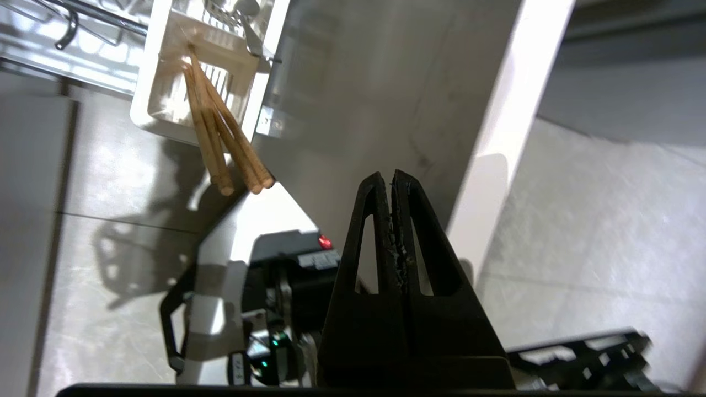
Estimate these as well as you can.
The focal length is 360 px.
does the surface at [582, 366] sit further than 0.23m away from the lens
yes
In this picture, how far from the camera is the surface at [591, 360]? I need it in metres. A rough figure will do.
0.46m
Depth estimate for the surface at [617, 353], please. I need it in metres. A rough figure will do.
0.47m
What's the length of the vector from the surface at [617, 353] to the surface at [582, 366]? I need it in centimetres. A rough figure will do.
6cm
